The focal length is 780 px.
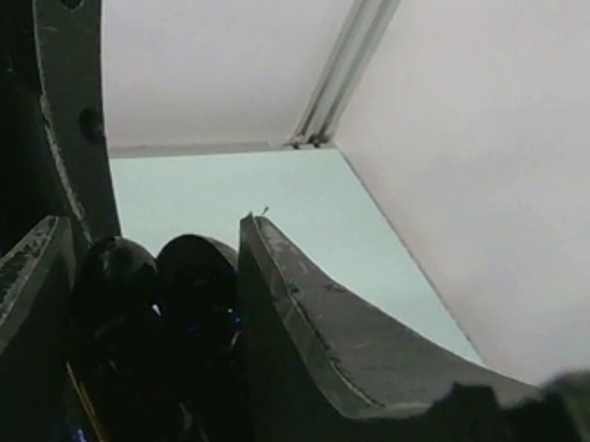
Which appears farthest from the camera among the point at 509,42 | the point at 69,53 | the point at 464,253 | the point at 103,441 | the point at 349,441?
the point at 464,253

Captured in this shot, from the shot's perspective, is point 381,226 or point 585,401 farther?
point 381,226

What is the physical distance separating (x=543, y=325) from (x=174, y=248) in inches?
24.40

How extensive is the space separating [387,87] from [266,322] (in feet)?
2.546

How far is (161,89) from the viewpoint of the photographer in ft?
2.711

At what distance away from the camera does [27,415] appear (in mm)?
89

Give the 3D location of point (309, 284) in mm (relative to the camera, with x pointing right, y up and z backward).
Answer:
(1, -8, -110)

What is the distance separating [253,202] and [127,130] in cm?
16.9

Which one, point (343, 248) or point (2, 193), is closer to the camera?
point (2, 193)

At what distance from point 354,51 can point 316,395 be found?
0.827m

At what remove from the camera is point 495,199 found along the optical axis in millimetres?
753

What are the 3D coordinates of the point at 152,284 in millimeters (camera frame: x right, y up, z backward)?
(-28, -12, -148)

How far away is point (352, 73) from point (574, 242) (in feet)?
1.054

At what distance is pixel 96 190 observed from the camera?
17.6 centimetres

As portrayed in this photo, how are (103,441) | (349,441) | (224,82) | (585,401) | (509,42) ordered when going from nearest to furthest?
(585,401)
(349,441)
(103,441)
(509,42)
(224,82)

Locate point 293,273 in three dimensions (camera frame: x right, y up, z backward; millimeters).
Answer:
(-1, -7, -114)

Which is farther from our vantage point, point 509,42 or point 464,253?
point 464,253

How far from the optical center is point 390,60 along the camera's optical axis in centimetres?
85.0

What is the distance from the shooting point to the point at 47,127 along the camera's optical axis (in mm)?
170

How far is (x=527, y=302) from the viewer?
73.4 cm

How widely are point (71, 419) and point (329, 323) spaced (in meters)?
0.065

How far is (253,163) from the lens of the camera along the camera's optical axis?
860mm

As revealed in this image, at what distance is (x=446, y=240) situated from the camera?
80.9 cm
